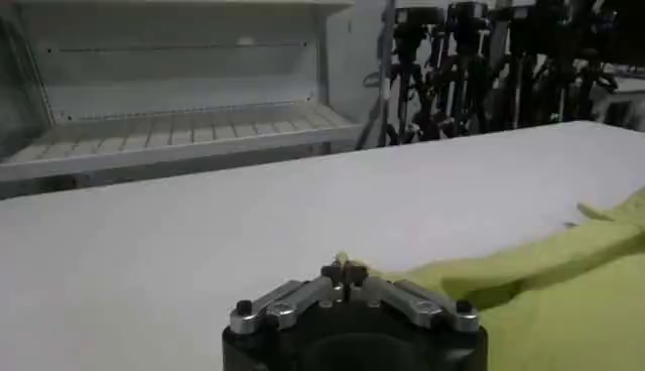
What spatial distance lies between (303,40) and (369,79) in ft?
0.937

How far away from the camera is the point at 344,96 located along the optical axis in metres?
1.296

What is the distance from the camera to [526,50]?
1304 mm

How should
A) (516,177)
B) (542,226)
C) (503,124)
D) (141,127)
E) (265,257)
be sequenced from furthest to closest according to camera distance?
1. (503,124)
2. (141,127)
3. (516,177)
4. (542,226)
5. (265,257)

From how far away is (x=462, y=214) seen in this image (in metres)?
0.417

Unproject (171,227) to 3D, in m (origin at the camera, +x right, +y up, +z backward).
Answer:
(-0.181, -0.045, -0.395)

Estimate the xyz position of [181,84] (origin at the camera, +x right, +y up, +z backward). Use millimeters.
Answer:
(-479, 357, -1120)

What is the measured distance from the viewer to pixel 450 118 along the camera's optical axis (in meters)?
1.231

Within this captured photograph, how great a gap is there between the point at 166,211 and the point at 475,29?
3.979 feet

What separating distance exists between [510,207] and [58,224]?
0.570 metres

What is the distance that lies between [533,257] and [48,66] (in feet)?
4.221

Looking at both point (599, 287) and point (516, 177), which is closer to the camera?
point (599, 287)

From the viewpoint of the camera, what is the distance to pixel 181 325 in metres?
0.266

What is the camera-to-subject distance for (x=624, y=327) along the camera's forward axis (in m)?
0.258

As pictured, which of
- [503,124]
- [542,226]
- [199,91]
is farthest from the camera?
[503,124]

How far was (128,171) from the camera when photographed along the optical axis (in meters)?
1.126

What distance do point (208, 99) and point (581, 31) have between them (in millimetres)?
1520

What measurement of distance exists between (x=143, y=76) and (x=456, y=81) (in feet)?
3.674

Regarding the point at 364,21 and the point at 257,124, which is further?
the point at 364,21

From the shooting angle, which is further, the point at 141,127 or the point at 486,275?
the point at 141,127

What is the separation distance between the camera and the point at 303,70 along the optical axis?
1.242 metres

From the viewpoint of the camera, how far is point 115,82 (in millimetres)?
1050

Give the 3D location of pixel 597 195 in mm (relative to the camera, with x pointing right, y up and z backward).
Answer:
(384, -7, -463)
